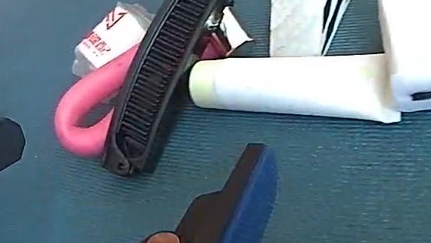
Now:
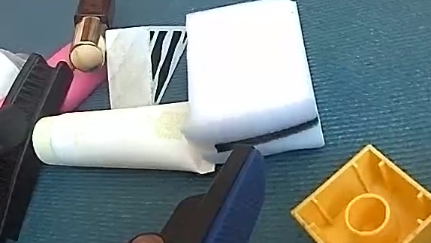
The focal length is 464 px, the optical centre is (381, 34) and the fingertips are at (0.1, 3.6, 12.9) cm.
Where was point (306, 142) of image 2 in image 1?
out of view
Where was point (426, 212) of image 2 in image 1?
out of view
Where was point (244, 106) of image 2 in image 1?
out of view
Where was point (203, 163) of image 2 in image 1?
[388, 112]
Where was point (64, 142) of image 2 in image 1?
[230, 85]
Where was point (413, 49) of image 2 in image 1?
out of view
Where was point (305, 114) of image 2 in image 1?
out of view
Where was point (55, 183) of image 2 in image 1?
[206, 125]
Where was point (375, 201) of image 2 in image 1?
out of view
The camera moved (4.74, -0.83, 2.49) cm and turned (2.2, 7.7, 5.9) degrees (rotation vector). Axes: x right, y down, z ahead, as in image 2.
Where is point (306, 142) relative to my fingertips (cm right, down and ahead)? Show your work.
In image 1: out of view, so can't triangulate
Estimated depth ≈ 16.2 cm
Right of the camera ≈ -2.7 cm
Down from the camera ≈ 3.9 cm
From the fingertips = (right, down, depth) − fingertips = (-2.7, 3.9, 16.2) − (0.1, 3.6, 12.9) = (-2.8, 0.3, 3.3) cm
Between the fingers? no
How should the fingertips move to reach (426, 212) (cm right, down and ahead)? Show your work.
In image 1: out of view, so can't triangulate
Estimated depth ≈ 12.1 cm
Right of the camera ≈ 1.2 cm
Down from the camera ≈ 4.9 cm
From the fingertips = (right, down, depth) − fingertips = (1.2, 4.9, 12.1) − (0.1, 3.6, 12.9) = (1.1, 1.3, -0.8) cm
Between the fingers? yes
